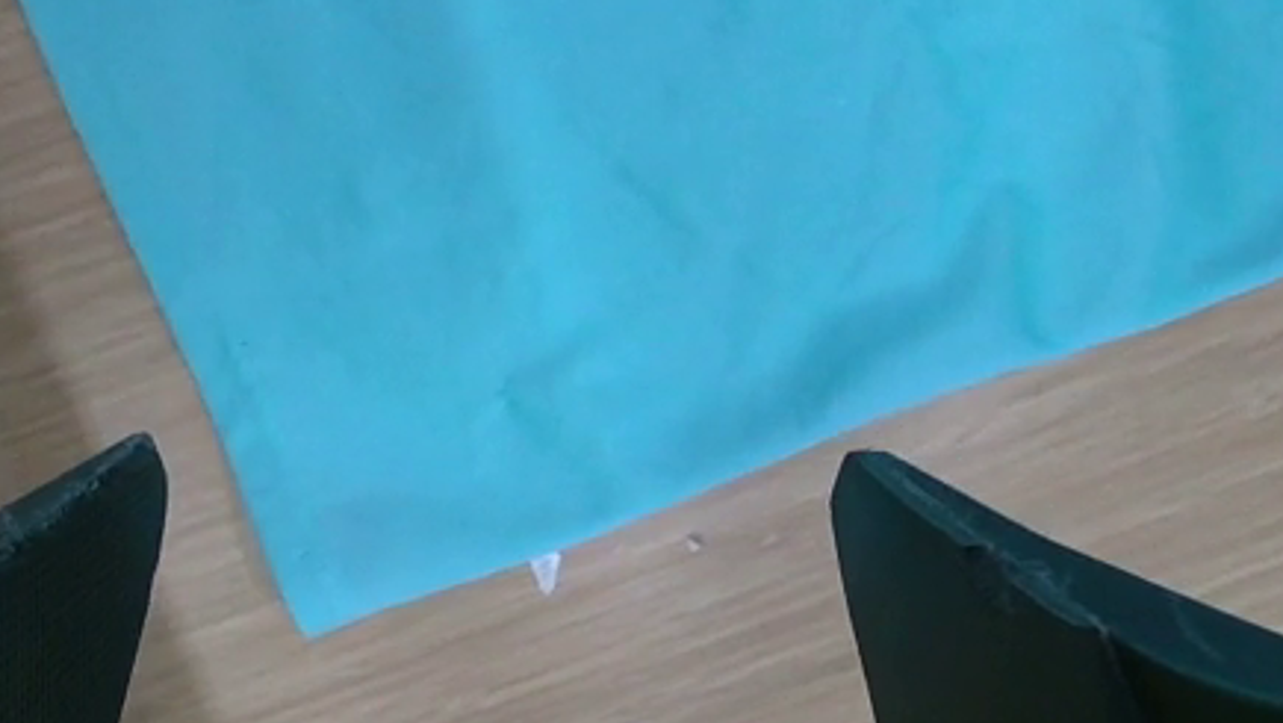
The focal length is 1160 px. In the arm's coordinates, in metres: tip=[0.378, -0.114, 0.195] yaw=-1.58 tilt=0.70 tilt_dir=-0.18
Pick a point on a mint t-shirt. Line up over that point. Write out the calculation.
Mint t-shirt: pixel (768, 54)
Where the gripper would land: (425, 267)
Error right in the image ≈ 0.097 m
Error up in the image ≈ 0.059 m
Image right, in the arm's axes = (cos(yaw), sin(yaw)) = (cos(-1.58), sin(-1.58)) = (-0.009, -1.000)
Image up, in the arm's axes = (-sin(yaw), cos(yaw)) = (1.000, -0.009)
Move = error right × image right + error up × image up = 0.097 × (-0.009, -1.000) + 0.059 × (1.000, -0.009) = (0.058, -0.098) m
Target = tip + move = (0.378, -0.114) + (0.058, -0.098) = (0.436, -0.212) m
Distance to move = √(0.058² + (-0.098)²) = 0.114 m
Lined up already (within 0.02 m)? 0.114 ≥ 0.02, so no
